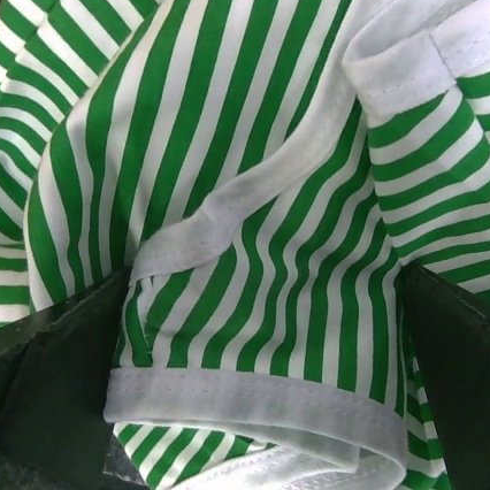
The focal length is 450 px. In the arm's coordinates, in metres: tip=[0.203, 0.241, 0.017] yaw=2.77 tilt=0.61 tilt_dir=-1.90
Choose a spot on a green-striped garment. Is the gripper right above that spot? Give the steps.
Green-striped garment: pixel (268, 122)
Where the gripper would land: (271, 277)
Offset right in the image ~ 0.001 m
Offset up in the image ~ 0.052 m
Image right, in the arm's axes = (cos(yaw), sin(yaw)) = (cos(2.77), sin(2.77)) = (-0.932, 0.363)
Image up, in the arm's axes = (-sin(yaw), cos(yaw)) = (-0.363, -0.932)
Move = offset right * image right + offset up * image up = 0.001 * (-0.932, 0.363) + 0.052 * (-0.363, -0.932) = (-0.020, -0.048) m
Goal = tip + move = (0.203, 0.241) + (-0.020, -0.048) = (0.183, 0.193) m
Length of the move = sqrt((-0.020)**2 + (-0.048)**2) = 0.052 m
Lined up (within 0.02 m)? 0.052 >= 0.02, so no
